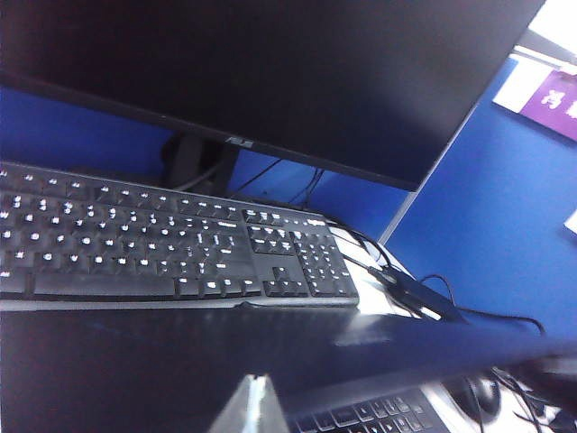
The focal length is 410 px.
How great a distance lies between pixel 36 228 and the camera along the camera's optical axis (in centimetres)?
33.6

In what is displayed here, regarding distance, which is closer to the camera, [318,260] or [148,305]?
[148,305]

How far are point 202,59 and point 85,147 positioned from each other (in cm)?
21.6

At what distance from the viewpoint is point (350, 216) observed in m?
0.818

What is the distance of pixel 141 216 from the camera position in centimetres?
40.4

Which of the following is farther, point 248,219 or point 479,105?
point 479,105

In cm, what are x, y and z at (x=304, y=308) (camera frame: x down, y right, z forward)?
(10.2, 0.9, 46.1)

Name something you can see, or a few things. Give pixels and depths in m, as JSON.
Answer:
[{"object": "separate black keyboard", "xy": [136, 244], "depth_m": 0.379}]

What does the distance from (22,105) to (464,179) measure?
2.303 feet

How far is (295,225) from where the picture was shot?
538 millimetres

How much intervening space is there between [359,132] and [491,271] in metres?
0.409

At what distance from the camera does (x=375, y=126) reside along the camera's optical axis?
1.601ft

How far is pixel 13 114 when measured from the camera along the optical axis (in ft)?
1.410

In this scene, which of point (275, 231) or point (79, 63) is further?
point (275, 231)

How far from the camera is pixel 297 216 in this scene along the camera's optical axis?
1.817 ft

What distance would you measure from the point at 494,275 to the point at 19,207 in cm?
69.6

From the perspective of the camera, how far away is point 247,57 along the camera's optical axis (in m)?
0.370

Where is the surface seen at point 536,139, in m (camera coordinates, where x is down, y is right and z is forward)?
(-0.130, 0.401, 0.685)
